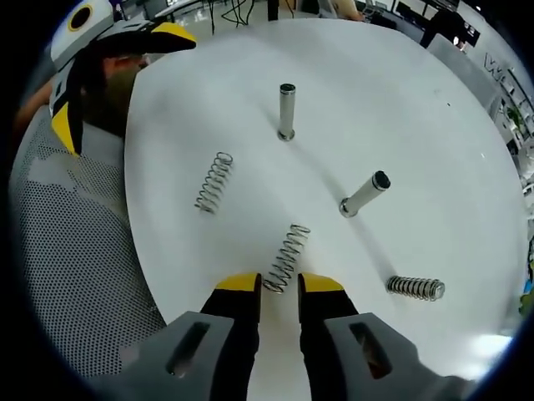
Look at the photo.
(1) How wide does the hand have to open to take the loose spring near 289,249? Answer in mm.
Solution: 16 mm.
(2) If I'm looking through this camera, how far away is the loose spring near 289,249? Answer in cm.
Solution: 12.9 cm.
